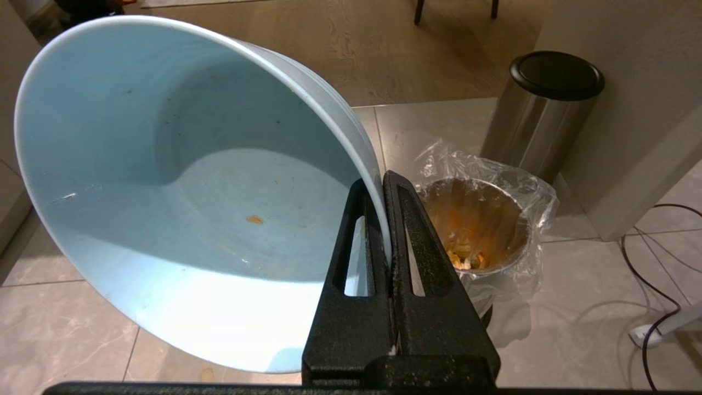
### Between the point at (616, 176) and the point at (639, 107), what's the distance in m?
Roughly 0.162m

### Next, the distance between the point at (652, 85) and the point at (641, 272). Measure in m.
Roughly 0.421m

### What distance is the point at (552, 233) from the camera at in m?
Roughly 0.885m

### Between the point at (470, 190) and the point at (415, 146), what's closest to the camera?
The point at (470, 190)

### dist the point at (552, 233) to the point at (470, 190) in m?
Roughly 0.410m

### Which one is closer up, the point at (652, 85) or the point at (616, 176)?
The point at (652, 85)

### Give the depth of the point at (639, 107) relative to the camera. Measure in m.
Roughly 0.729m

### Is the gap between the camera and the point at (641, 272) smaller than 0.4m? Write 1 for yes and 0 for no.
0

